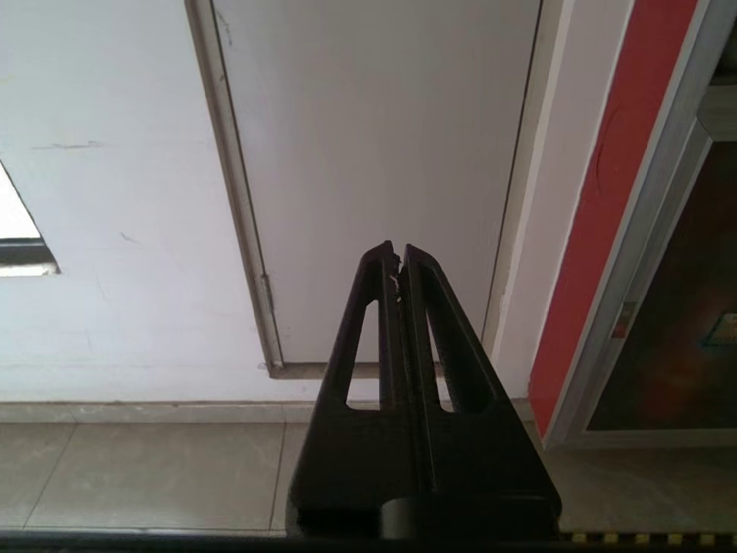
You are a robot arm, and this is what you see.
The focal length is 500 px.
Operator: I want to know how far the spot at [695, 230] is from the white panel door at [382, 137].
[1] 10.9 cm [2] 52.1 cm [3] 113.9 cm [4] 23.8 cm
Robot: [2]
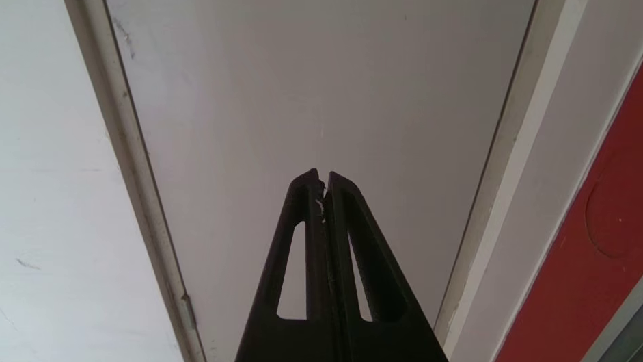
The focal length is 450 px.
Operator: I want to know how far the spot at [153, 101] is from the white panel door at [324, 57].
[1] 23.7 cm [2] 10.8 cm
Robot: [1]
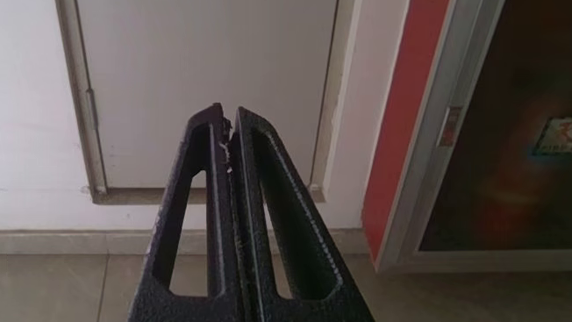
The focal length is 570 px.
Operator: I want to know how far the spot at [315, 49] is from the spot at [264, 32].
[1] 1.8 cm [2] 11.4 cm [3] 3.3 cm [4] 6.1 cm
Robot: [2]
